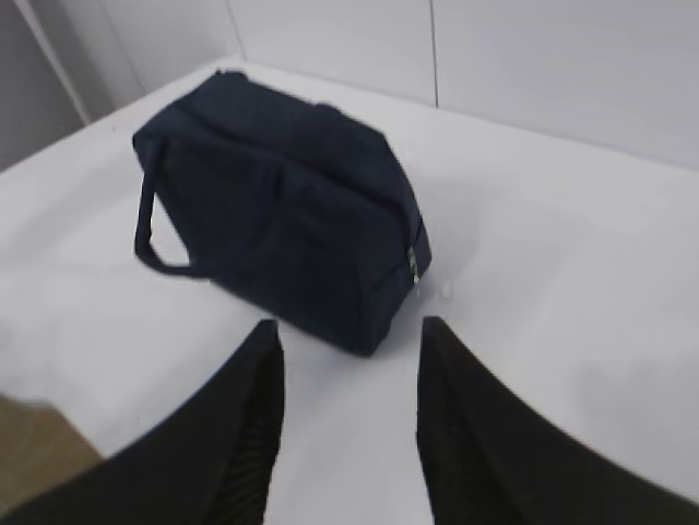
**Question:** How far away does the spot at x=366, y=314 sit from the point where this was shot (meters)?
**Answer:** 0.414

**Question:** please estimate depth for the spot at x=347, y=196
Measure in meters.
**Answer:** 0.353

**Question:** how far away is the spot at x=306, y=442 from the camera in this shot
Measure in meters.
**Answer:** 0.410

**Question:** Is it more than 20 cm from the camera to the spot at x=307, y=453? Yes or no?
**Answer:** yes

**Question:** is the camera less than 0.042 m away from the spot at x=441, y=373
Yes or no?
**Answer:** no

